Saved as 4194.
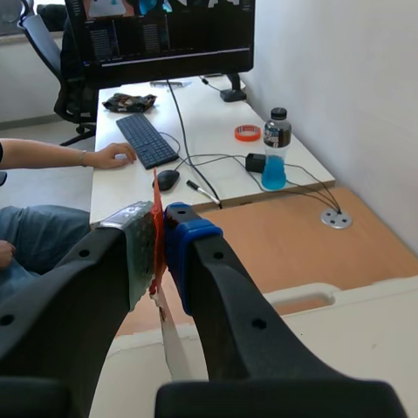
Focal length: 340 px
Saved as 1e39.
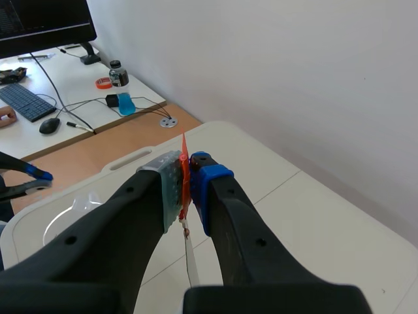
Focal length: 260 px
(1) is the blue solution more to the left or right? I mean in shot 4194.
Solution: Right
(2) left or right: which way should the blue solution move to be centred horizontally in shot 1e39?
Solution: Right
